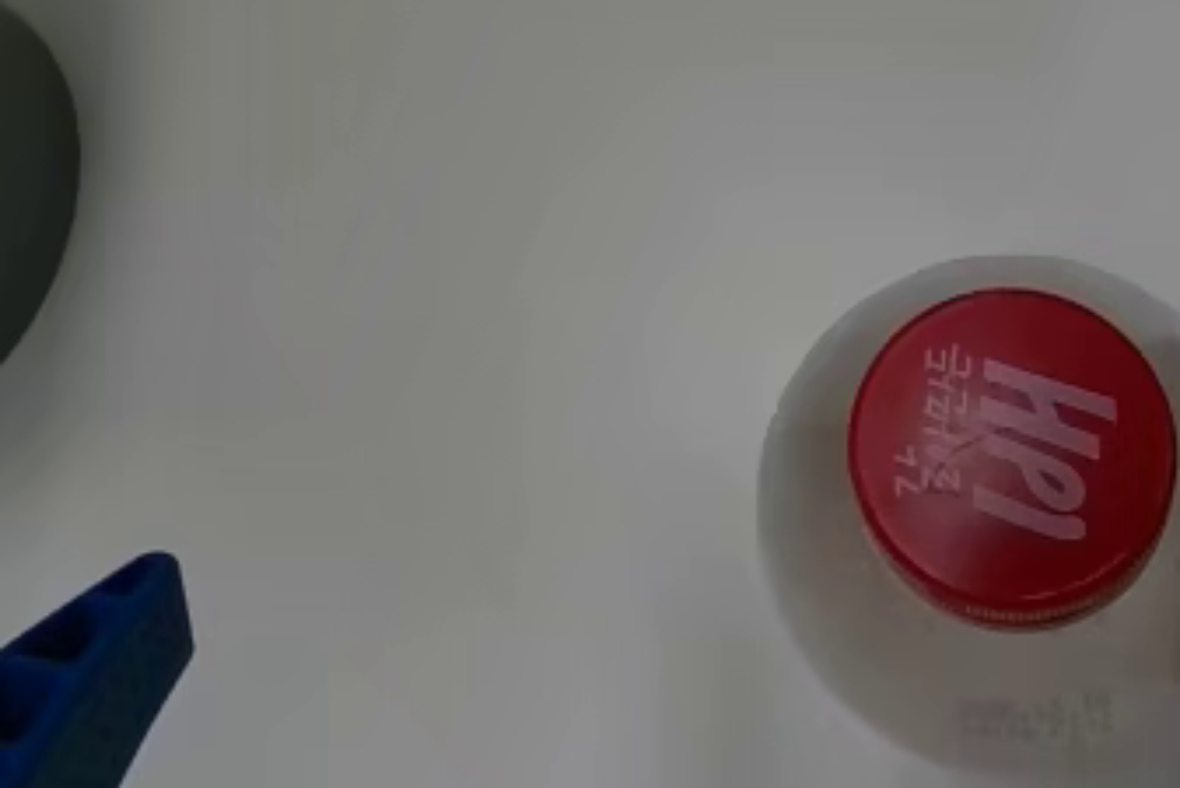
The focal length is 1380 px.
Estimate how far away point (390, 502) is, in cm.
35.8
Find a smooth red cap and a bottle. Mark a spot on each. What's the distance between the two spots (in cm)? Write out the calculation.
Smooth red cap: at (992, 457), depth ≈ 12.5 cm
Bottle: at (968, 513), depth ≈ 12.4 cm
Difference across the image ≈ 0.5 cm
Depth difference = 12.5 − 12.4 = 0.1 cm
Total distance = √(difference across the image² + depth difference²) = √(0.5² + 0.1²) = 0.5 cm
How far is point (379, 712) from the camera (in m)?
0.34
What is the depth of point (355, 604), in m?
0.35
